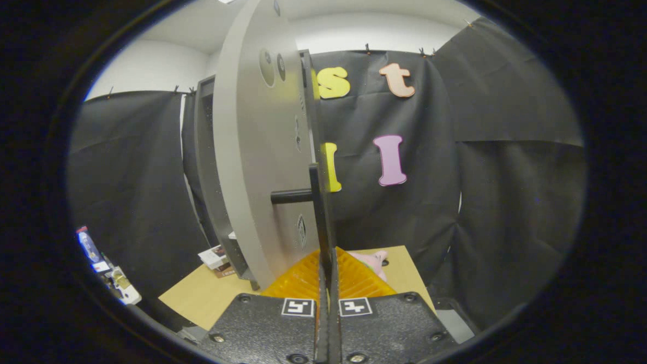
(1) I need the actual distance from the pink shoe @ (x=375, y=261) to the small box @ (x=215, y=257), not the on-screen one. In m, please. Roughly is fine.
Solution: About 0.74 m, straight-line.
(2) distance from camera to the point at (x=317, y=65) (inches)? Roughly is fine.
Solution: Depth: 35 in.
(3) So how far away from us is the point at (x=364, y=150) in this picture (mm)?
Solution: Estimated at 933 mm.
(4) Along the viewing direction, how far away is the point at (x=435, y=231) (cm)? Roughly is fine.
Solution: Roughly 94 cm.
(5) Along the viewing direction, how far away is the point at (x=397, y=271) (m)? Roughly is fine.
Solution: Its depth is about 0.65 m.
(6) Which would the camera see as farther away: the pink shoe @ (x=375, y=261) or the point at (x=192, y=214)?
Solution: Farther: the point at (x=192, y=214)
